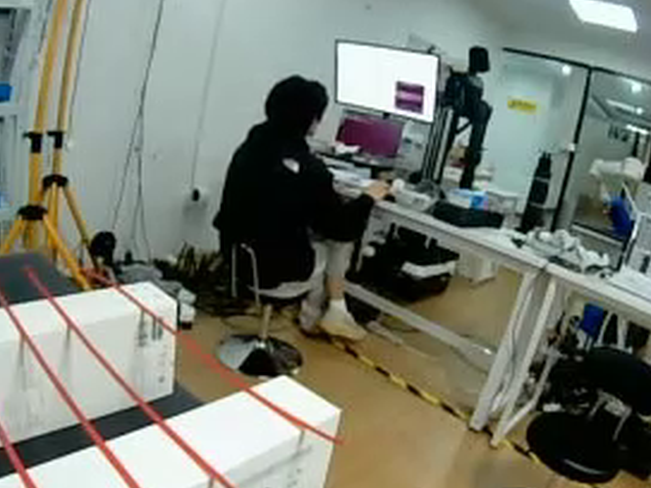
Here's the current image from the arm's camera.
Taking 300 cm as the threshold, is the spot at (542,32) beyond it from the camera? yes
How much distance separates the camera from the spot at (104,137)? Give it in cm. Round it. ~247 cm
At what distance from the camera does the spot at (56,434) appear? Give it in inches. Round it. ~16 in
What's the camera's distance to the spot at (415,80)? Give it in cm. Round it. ~236 cm
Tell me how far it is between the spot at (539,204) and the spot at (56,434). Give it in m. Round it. ~5.13 m
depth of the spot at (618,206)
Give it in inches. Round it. ~118 in
